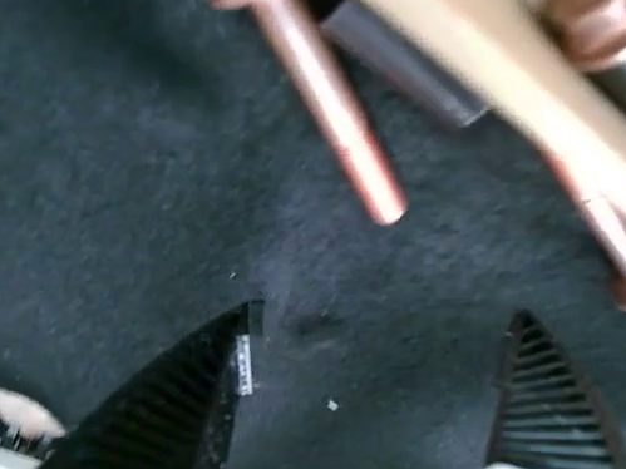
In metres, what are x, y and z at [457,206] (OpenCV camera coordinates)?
(0.036, -0.007, 0.139)

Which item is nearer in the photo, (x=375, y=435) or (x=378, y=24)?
(x=378, y=24)

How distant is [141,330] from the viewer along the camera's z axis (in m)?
0.186

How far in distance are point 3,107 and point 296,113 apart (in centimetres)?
7.3

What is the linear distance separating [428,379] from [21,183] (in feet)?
0.435

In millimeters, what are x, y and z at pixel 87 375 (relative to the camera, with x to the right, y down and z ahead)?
(-81, 51, 205)

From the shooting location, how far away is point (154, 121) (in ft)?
0.450

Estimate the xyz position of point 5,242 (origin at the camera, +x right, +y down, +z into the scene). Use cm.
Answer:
(-9.1, 0.2, 17.0)

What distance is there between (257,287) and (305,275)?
1.6cm

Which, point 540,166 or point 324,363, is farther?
point 324,363

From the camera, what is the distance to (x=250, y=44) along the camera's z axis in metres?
0.122

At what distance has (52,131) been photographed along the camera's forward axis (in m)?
0.143

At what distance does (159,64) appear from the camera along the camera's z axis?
12.8 centimetres

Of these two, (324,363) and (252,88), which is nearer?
(252,88)

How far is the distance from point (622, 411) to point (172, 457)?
0.494 feet

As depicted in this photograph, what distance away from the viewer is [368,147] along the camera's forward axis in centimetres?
12.9

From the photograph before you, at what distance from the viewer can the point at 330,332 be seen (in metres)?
0.174

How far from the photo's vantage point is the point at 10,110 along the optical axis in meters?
0.141

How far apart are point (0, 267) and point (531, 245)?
0.510 feet

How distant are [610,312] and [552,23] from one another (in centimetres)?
8.4

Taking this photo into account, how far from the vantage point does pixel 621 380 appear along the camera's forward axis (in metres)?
0.168
